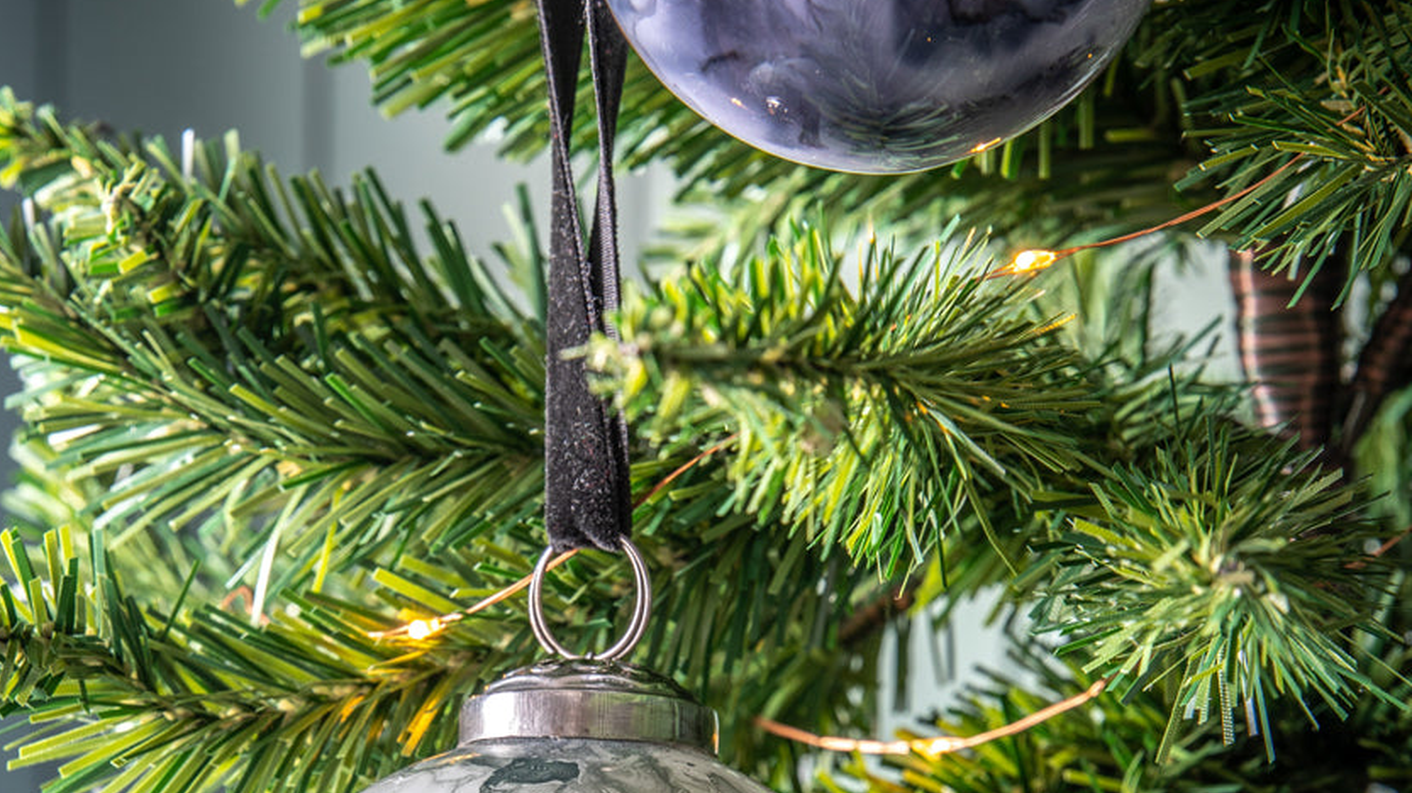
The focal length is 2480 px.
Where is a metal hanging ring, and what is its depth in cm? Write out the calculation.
Pixel: (633, 619)
Endpoints: (529, 612), (651, 598)
Size in the image = sqrt((651 - 529)^2 + (612 - 598)^2) = 123 px
True size: about 1.6 cm
Distance from the camera = focal length * true size / size in the image = 2480 * 1.6 / 123 = 32.3 cm
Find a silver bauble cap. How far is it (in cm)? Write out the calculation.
Pixel: (589, 707)
Endpoints: (466, 704), (714, 714)
Size in the image = sqrt((714 - 466)^2 + (714 - 704)^2) = 248 px
True size: about 3.2 cm
Distance from the camera = focal length * true size / size in the image = 2480 * 3.2 / 248 = 32.0 cm
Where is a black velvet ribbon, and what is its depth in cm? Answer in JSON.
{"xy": [575, 258], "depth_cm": 32.2}
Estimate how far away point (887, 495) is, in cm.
32.7
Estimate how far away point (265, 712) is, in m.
0.364
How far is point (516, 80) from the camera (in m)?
0.401
